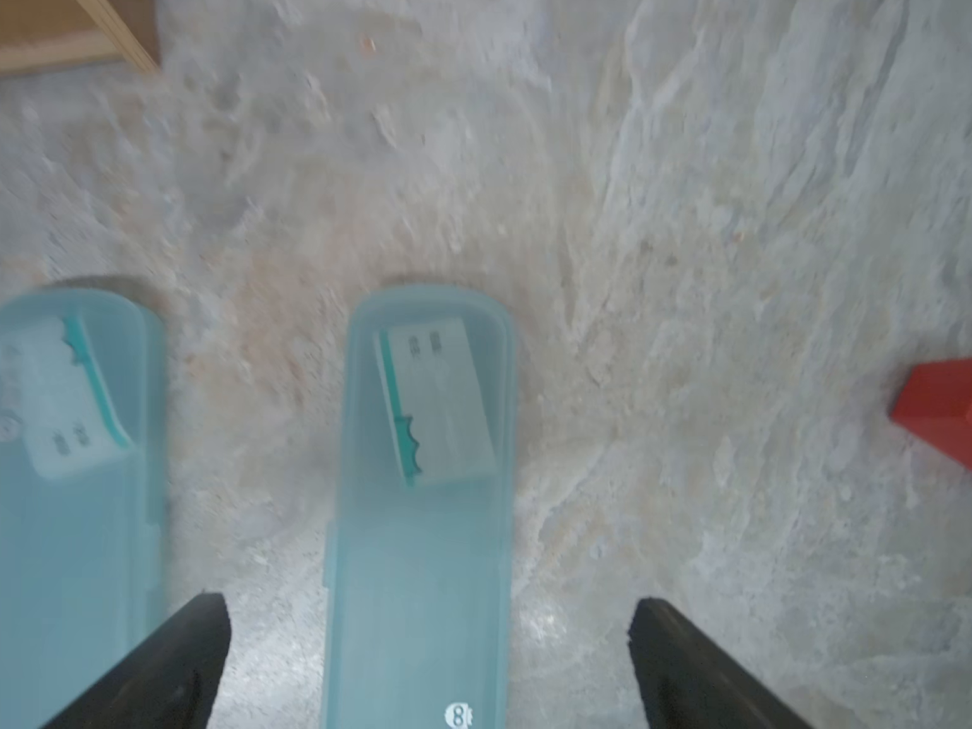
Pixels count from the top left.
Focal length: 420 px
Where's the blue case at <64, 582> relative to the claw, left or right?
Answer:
Left
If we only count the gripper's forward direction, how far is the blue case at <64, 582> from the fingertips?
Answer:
69 mm
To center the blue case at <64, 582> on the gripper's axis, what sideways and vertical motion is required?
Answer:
Left by 169 mm, down by 82 mm
